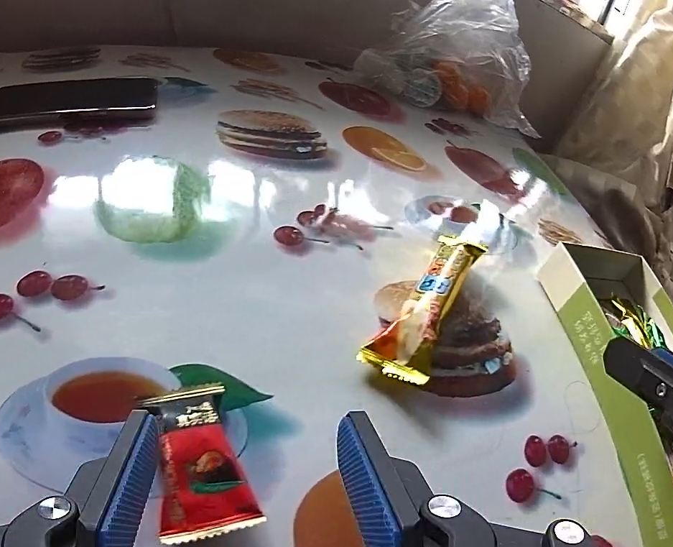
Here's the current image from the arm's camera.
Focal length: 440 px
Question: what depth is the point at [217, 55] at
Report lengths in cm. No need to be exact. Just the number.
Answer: 46

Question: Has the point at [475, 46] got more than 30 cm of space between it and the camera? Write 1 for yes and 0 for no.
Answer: 1

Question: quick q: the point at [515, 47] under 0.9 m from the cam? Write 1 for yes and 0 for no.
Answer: 1

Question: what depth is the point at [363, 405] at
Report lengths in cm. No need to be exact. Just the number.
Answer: 21

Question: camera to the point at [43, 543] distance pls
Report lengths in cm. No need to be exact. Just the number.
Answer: 5

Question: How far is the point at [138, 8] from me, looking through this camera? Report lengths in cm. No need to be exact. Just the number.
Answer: 44

